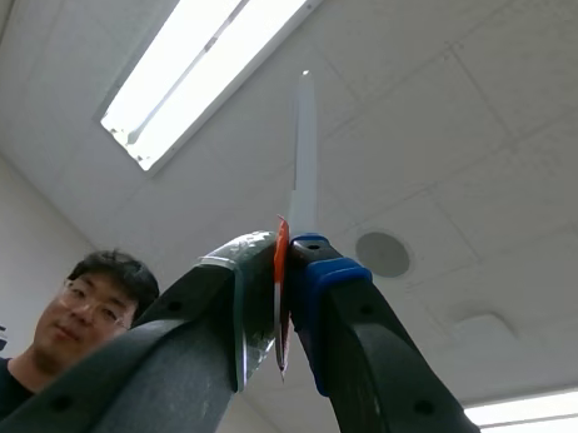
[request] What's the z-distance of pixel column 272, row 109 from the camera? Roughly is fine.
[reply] Roughly 1.6 m
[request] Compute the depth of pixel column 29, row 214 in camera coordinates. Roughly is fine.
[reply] Roughly 2.4 m
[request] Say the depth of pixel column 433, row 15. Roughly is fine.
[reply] Roughly 1.2 m
